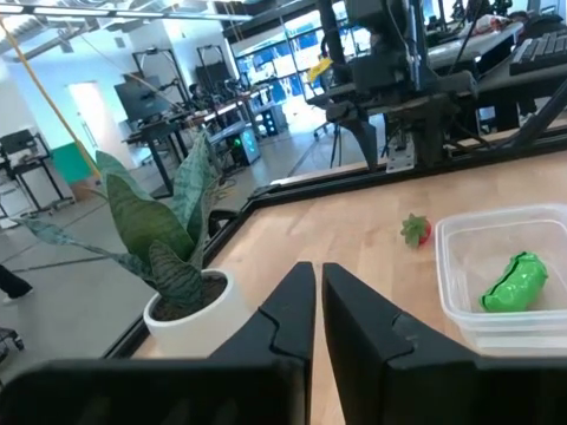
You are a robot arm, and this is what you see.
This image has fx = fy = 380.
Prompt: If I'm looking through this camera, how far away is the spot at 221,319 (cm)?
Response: 37.0 cm

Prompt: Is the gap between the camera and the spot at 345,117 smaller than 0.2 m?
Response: no

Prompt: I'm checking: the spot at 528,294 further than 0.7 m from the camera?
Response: no

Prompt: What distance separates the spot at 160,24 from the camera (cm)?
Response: 533.8 cm

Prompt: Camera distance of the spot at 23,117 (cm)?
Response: 557.2 cm

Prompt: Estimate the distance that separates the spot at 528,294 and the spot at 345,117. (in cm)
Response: 29.2 cm

